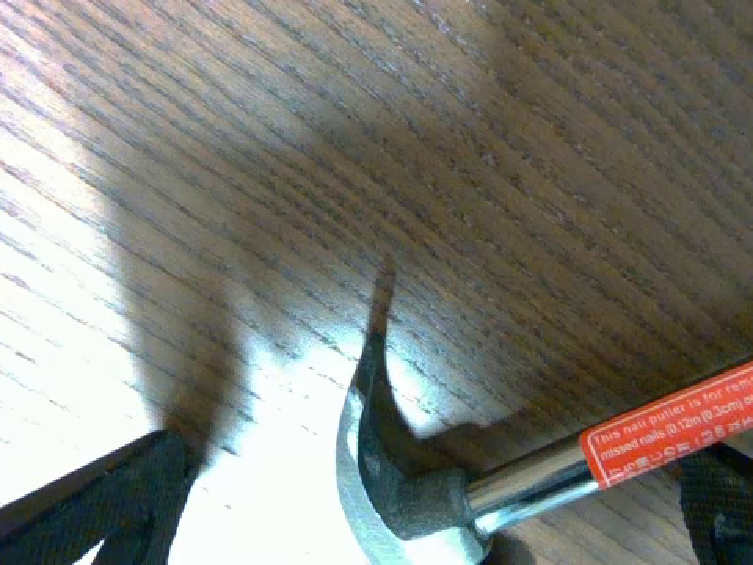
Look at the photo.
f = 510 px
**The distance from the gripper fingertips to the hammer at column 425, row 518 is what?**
about 1 centimetre

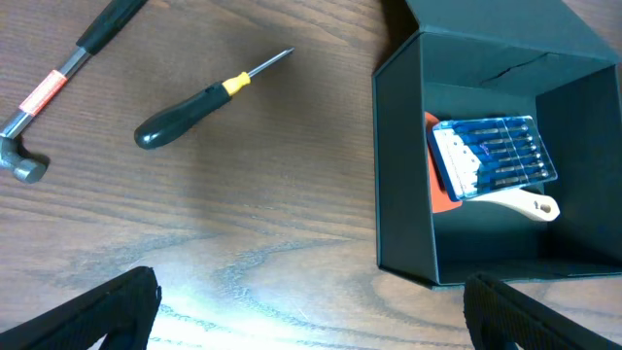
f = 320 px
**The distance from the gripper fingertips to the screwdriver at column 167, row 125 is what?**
about 19 centimetres

